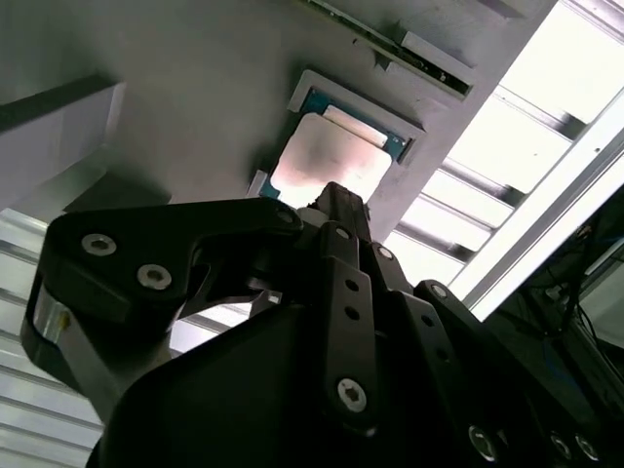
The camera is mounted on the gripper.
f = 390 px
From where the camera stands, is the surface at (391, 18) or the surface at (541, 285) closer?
The surface at (391, 18) is in front.

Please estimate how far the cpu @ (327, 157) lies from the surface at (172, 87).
Roughly 7 cm in a straight line.

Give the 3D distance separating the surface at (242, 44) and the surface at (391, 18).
6 cm or so.

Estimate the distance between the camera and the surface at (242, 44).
Somewhere near 16 cm.

